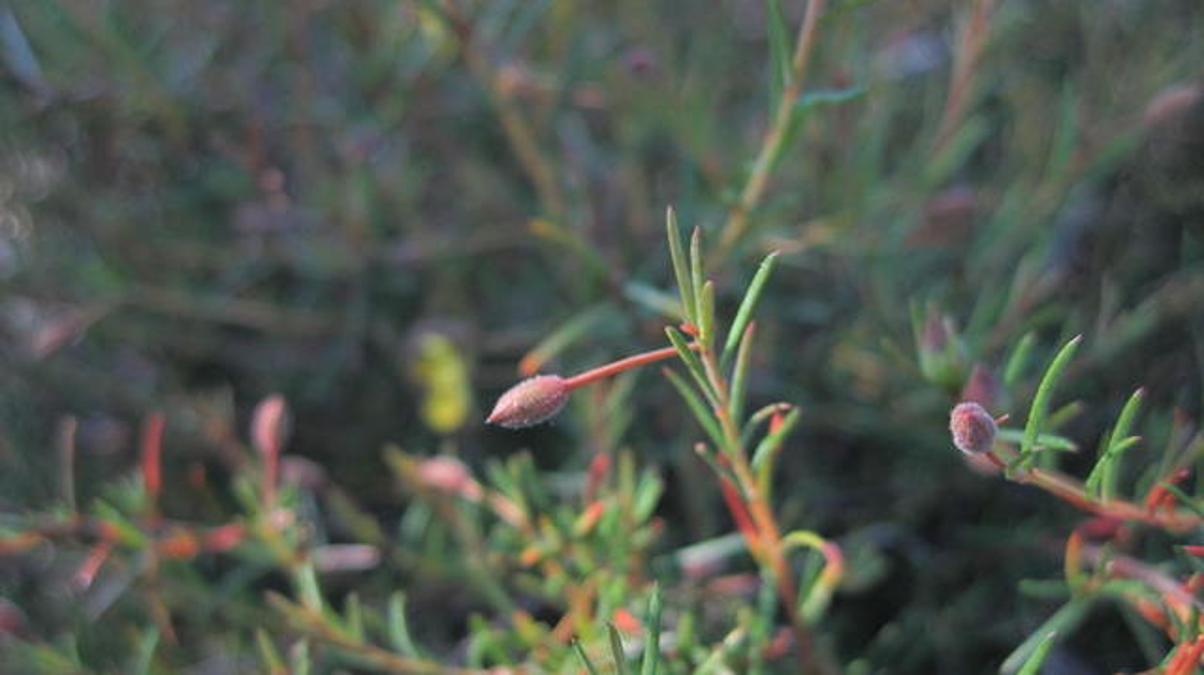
Query: Distance of the green leaf at (1045, 397) from the lens in mm? Just the number.
Result: 139
Query: Distance of the pink flower bud at (531, 401) from the lens in mm? Just the number.
Result: 146
Query: Distance of pixel (439, 390) from the lens in mm? Just the number.
Result: 215
Query: Distance of pixel (559, 576) from the lens in mm? Just the number.
Result: 177
Query: Distance of pixel (1203, 313) from the lens in mm? Just the number.
Result: 213
Query: Distance of pixel (557, 544) from the lens in mm? Just the number.
Result: 177
